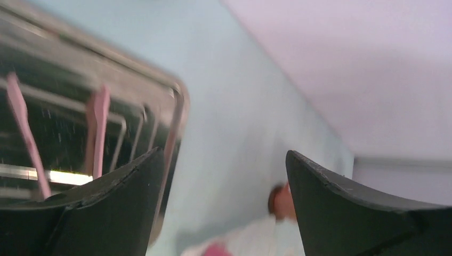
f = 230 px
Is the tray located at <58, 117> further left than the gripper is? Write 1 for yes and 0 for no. 1
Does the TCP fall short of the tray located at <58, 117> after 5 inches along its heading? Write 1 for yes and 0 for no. 0
